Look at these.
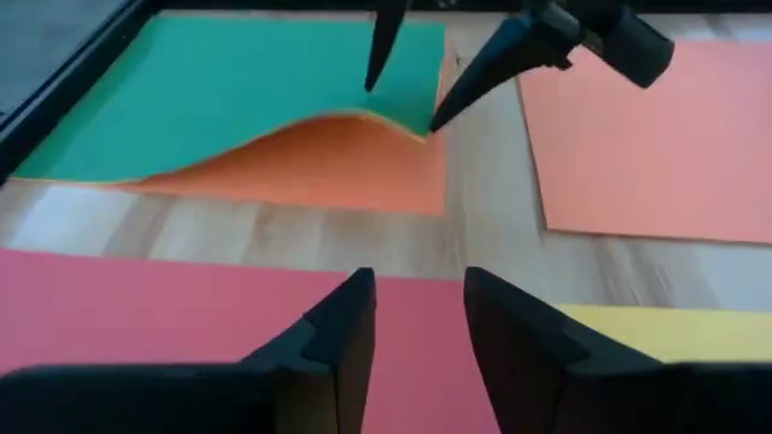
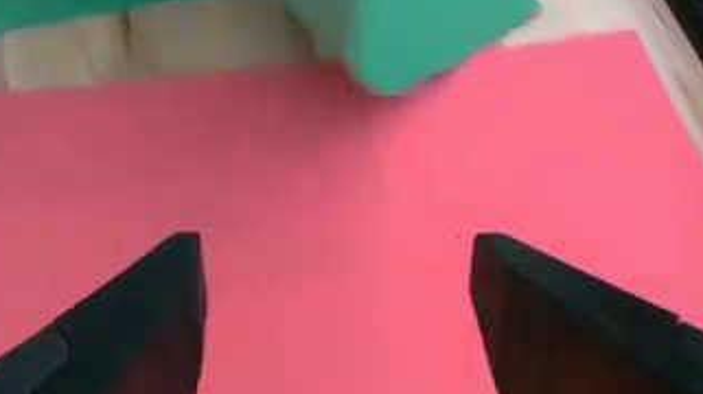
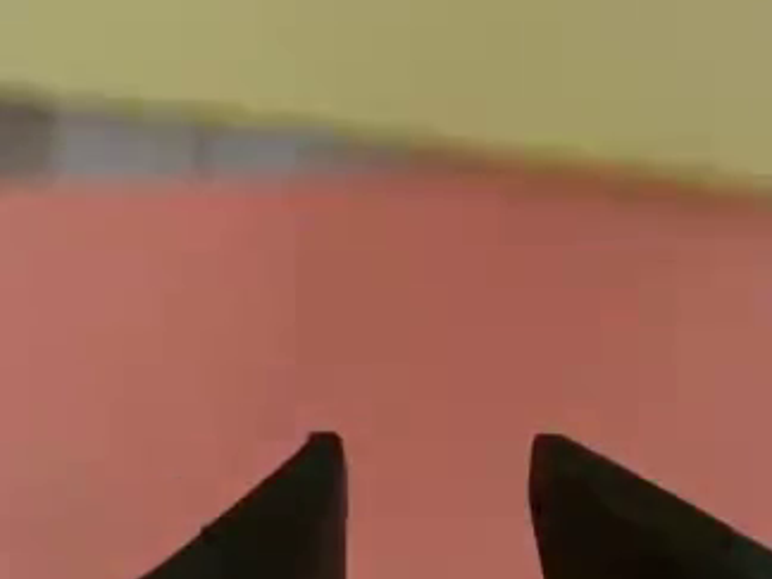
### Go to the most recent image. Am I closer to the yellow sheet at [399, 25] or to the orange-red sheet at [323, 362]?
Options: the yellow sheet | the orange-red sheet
the orange-red sheet

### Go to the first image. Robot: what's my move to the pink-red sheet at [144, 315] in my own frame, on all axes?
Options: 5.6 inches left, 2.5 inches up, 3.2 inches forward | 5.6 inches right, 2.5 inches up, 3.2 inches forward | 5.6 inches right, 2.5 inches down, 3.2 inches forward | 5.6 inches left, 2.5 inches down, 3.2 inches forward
5.6 inches left, 2.5 inches down, 3.2 inches forward

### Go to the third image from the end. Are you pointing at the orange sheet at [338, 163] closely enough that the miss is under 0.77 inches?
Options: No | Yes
No

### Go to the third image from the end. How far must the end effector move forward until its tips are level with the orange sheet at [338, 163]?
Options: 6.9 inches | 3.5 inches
6.9 inches

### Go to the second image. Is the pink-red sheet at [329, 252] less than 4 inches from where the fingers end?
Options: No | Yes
No

